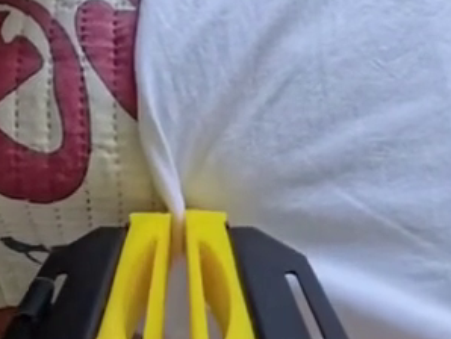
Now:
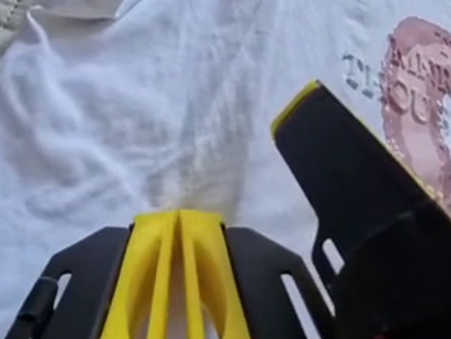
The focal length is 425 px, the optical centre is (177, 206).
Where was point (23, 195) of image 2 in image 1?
out of view
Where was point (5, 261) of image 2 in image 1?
out of view
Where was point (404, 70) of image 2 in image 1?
out of view
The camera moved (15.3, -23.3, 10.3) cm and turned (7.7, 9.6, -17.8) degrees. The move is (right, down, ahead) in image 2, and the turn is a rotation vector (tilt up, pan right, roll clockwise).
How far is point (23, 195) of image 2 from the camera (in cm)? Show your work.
Same point in image 1: out of view, so can't triangulate
Estimated depth: about 21.0 cm
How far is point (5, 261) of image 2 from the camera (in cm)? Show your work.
Same point in image 1: out of view, so can't triangulate
Estimated depth: about 19.8 cm
